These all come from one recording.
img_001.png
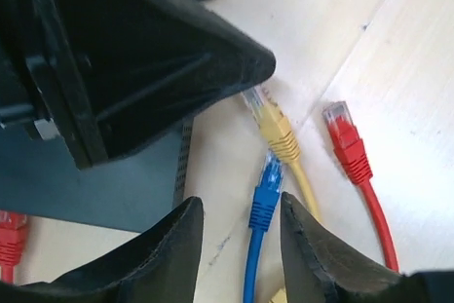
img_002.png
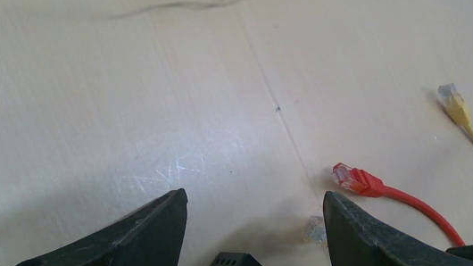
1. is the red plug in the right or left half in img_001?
left
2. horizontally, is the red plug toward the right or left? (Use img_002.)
right
